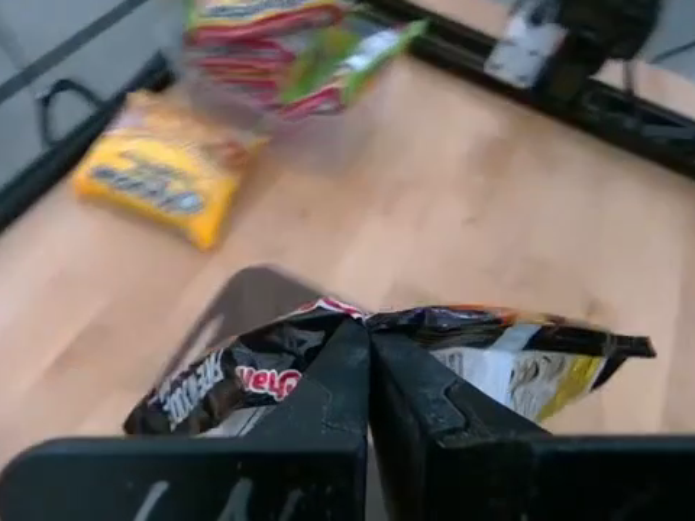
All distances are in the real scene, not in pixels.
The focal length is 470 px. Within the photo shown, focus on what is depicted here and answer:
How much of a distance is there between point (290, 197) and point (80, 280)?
0.618 feet

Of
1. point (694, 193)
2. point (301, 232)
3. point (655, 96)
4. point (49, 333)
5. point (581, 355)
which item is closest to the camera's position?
point (581, 355)

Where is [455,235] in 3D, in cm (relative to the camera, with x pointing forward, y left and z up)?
(43.5, -9.8, 2.3)

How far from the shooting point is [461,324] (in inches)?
4.32

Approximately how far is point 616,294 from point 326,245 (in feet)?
0.860

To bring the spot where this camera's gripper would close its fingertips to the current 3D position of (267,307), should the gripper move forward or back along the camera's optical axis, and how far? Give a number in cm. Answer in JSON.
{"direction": "forward", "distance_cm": 18.2}

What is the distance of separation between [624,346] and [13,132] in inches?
71.16

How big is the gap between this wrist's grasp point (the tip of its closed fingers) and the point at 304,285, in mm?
192

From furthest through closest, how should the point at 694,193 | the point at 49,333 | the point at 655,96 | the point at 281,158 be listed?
the point at 655,96 → the point at 694,193 → the point at 281,158 → the point at 49,333

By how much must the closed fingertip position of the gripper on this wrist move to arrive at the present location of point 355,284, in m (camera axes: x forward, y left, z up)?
(0.284, -0.001, 0.000)

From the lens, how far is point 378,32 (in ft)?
1.345

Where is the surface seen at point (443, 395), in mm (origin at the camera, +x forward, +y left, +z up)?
(69, -14, -20)

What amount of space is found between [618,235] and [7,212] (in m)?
0.549

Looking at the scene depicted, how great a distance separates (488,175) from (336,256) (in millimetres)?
187

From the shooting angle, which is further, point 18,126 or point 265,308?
point 18,126

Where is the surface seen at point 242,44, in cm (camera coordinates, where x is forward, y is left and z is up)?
(38.2, 8.7, 17.8)

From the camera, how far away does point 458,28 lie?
1.887ft

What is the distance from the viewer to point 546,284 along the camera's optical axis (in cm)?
42.2

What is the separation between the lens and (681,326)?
1.379ft

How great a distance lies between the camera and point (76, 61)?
1654 millimetres

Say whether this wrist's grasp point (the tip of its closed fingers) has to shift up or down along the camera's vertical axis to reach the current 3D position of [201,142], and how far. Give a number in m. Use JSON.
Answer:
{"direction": "up", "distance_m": 0.123}

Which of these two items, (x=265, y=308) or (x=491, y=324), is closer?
(x=491, y=324)

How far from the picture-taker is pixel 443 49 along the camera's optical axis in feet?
1.811

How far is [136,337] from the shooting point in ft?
1.125

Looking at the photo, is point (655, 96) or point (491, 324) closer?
point (491, 324)

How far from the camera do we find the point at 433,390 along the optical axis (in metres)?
0.071

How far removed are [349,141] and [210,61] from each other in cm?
15.1
